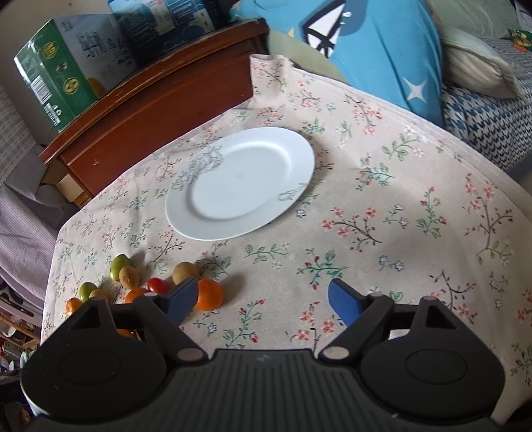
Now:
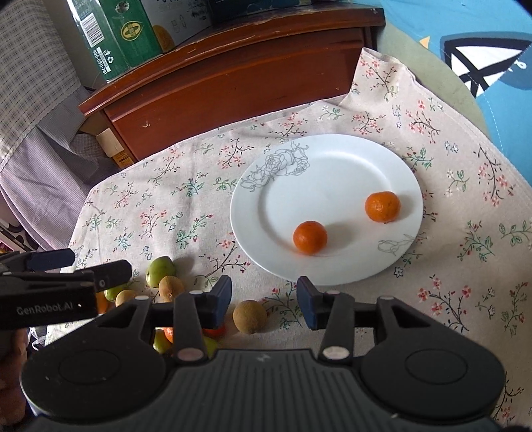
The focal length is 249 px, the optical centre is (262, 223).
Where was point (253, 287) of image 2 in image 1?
[189, 257]
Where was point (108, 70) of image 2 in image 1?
[58, 121]
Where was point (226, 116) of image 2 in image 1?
[158, 141]
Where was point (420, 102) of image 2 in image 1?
[299, 81]
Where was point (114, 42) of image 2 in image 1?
[60, 97]
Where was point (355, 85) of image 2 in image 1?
[255, 88]
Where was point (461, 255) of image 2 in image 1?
[359, 186]
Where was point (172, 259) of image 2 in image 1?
[128, 257]
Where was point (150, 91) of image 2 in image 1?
[93, 133]
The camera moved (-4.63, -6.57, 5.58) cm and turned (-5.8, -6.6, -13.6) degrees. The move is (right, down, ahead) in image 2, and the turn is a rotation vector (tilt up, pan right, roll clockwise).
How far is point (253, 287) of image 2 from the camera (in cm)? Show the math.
Same point in image 1: (189, 257)
Lens distortion: small
Without the rotation = (189, 257) rotated by (5.8, 6.6, 13.6) degrees = (217, 217)
Shift in y = 217 − 287 = -70 px
Pixels from centre = 217 − 223 = -6 px
Depth = (focal length × move down − pixels from centre × move ahead) ÷ shift = (249 × (-6.57) − (-6) × 5.58) ÷ (-70) = (-1635.93 − (-33.48)) ÷ (-70) = -1602.45 ÷ (-70) = 22.9 cm
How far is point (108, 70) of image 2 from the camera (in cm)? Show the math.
Same point in image 1: (58, 121)
Lens distortion: too large to triangulate
Depth by eye ≈ 26.8 cm
